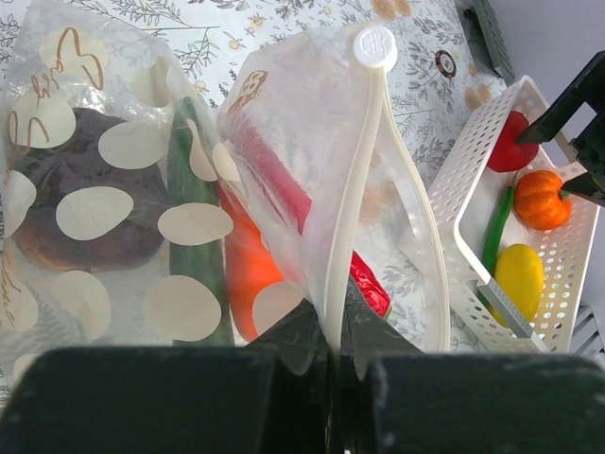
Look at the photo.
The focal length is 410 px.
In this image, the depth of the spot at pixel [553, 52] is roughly 59.6 cm.
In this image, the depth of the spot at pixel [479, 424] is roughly 2.9 cm.
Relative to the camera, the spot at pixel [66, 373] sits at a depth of 3.5 cm.
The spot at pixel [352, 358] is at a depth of 7.3 cm.
